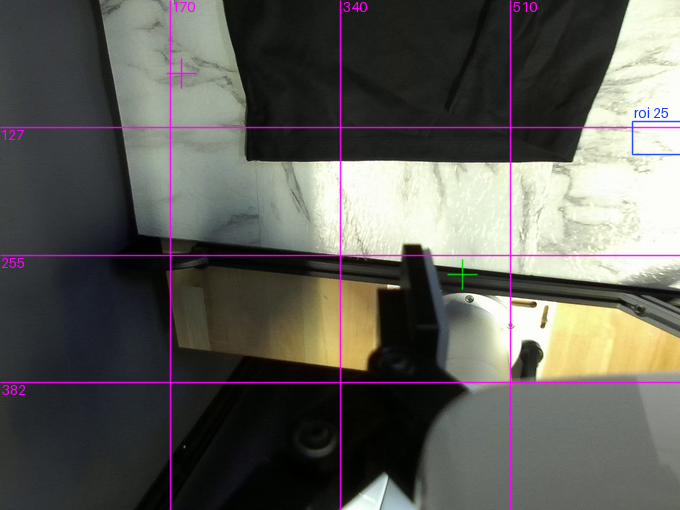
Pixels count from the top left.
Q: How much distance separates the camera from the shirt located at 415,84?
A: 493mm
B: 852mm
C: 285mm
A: A
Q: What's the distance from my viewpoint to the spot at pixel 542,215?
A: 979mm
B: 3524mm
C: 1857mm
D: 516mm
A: D
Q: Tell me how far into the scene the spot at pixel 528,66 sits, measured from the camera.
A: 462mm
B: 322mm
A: A
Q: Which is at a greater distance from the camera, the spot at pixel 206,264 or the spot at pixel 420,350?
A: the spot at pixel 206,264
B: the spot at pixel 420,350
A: A
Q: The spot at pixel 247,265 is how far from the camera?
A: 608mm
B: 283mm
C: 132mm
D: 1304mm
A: A
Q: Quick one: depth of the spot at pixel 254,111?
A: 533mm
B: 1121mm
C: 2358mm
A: A
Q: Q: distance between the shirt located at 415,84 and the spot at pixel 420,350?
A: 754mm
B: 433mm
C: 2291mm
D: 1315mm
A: B
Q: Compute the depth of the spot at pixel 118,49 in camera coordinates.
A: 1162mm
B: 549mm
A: B
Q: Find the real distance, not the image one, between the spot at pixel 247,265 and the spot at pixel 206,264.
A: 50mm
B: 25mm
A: A
